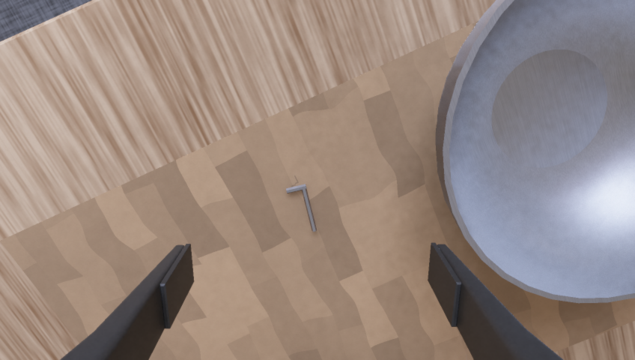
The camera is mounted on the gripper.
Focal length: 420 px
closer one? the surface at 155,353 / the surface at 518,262 The surface at 518,262.
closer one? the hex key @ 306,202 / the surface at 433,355 The hex key @ 306,202.
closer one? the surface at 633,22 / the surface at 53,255 The surface at 633,22.
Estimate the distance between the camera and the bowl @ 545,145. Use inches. Approximately 10.4 in.
